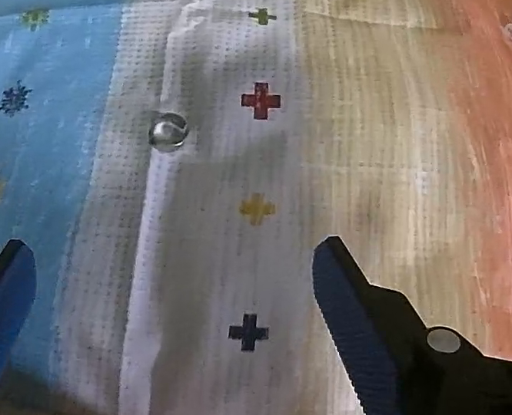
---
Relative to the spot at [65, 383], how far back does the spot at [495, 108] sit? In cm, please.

5.4

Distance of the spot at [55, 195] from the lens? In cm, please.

22.0

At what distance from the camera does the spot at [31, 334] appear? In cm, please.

19.7

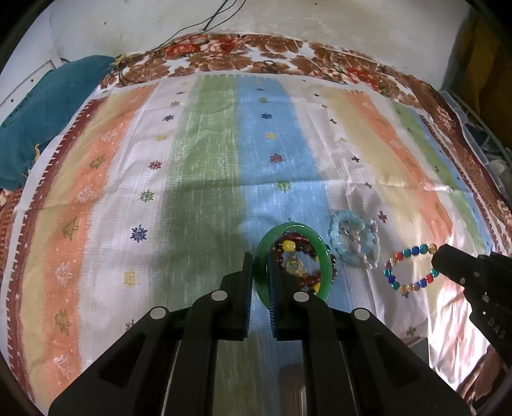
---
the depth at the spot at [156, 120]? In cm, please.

31.7

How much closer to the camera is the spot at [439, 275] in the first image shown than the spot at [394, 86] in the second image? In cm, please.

34.1

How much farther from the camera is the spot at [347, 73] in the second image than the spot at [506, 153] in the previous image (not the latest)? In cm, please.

30.0

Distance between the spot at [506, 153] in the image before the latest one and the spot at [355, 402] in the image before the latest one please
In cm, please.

15.2

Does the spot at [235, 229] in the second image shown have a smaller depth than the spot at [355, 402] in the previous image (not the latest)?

No.

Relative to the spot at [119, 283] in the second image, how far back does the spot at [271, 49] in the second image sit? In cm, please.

37.5

